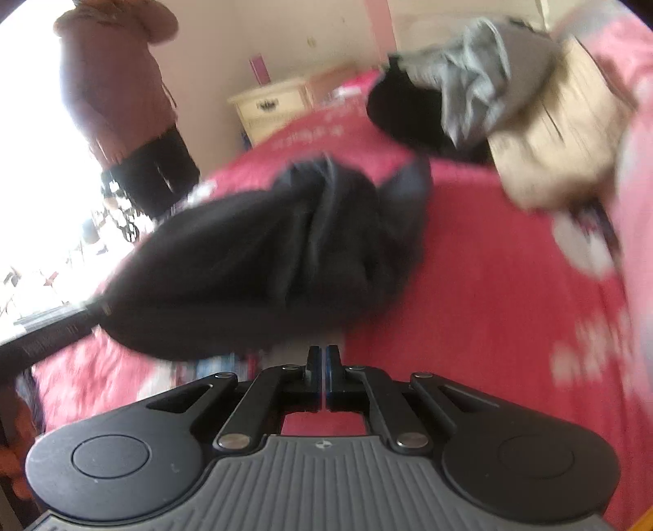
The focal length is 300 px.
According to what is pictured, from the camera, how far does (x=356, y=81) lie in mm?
893

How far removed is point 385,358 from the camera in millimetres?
246

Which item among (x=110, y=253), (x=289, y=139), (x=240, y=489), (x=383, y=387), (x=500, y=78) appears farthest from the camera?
(x=110, y=253)

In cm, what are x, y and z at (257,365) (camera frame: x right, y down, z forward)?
(-5.7, 6.9, 24.3)

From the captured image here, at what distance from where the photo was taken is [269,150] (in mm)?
655

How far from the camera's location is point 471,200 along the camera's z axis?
0.345 meters

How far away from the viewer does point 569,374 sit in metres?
0.173

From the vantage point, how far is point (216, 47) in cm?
120.2

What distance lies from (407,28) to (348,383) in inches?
52.58

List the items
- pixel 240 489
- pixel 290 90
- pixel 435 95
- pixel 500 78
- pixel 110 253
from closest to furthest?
pixel 240 489 < pixel 500 78 < pixel 435 95 < pixel 290 90 < pixel 110 253

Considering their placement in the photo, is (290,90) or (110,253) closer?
(290,90)

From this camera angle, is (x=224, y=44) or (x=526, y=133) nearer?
(x=526, y=133)

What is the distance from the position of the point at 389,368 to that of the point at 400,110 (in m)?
0.454

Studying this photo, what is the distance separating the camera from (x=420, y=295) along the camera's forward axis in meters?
0.278

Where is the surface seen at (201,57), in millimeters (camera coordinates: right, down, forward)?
(-655, -1183, 1177)

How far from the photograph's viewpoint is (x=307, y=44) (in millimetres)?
1225

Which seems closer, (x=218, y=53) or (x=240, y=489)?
(x=240, y=489)

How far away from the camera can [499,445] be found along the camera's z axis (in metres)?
0.050

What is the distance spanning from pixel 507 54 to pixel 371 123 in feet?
1.289

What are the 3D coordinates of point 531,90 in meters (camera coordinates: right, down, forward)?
(0.269, -0.252, 0.269)

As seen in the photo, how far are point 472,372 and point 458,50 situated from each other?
1.346 feet

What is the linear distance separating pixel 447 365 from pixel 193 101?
163.6 centimetres

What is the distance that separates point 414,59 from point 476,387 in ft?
1.647
